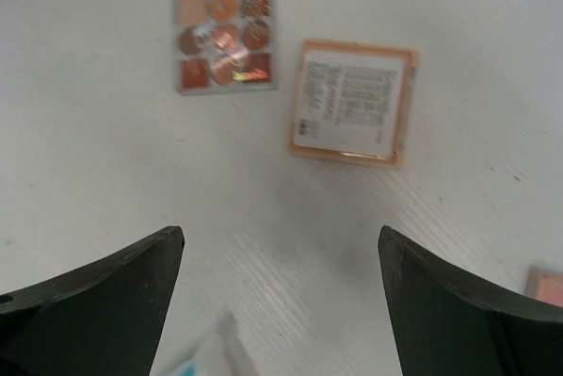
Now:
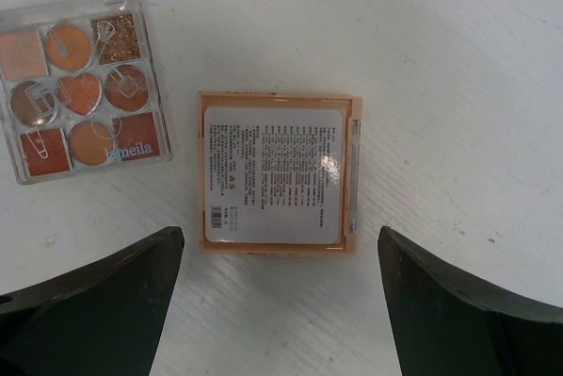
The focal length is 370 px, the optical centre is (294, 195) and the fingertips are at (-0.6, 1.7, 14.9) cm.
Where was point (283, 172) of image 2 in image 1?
[355, 100]
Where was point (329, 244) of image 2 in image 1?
[382, 157]
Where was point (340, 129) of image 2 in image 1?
[400, 73]
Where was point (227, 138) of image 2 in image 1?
[319, 72]
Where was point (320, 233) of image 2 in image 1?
[376, 147]
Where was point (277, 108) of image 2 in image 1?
[356, 55]
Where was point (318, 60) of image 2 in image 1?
[390, 28]
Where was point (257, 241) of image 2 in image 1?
[329, 148]
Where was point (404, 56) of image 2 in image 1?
[456, 30]
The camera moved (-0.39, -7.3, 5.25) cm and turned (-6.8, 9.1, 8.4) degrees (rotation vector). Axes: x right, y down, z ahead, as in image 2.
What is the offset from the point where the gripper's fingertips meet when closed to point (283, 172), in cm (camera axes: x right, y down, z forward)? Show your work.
In image 1: (355, 100)
Lens distortion: small
With the camera's turn undone = (355, 100) rotated by (6.8, -9.1, -8.4) degrees = (279, 49)
Parallax in y = 49 - 172 = -123 px
Pixels from centre = 49 - 195 = -146 px
Depth = (focal length × move down - pixels from centre × move ahead) / parallax = (370 × (-7.3) - (-146) × 5.25) / (-123) = (-2701 - (-766.5)) / (-123) = -1934.5 / (-123) = 15.7 cm
Right of the camera = (x - centre x) × depth / focal length = (283 - 294) × 15.7 / 370 = -0.5 cm
Down from the camera = (y - centre y) × depth / focal length = (172 - 195) × 15.7 / 370 = -1.0 cm
From the fingertips = (right, down, depth) - fingertips = (-0.5, -1.0, 15.7) - (-0.6, 1.7, 14.9) = (0.1, -2.7, 0.8) cm
Between the fingers? no
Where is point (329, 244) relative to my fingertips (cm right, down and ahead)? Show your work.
In image 1: (382, 157)
Lens distortion: small
With the camera's turn undone = (382, 157) rotated by (6.8, -9.1, -8.4) degrees = (313, 105)
Parallax in y = 105 - 244 = -139 px
Pixels from centre = 105 - 195 = -90 px
Depth = (focal length × move down - pixels from centre × move ahead) / parallax = (370 × (-7.3) - (-90) × 5.25) / (-139) = (-2701 - (-472.5)) / (-139) = -2228.5 / (-139) = 16.0 cm
Right of the camera = (x - centre x) × depth / focal length = (329 - 294) × 16.0 / 370 = 1.5 cm
Down from the camera = (y - centre y) × depth / focal length = (244 - 195) × 16.0 / 370 = 2.1 cm
From the fingertips = (right, down, depth) - fingertips = (1.5, 2.1, 16.0) - (-0.6, 1.7, 14.9) = (2.1, 0.4, 1.1) cm
Between the fingers? maybe
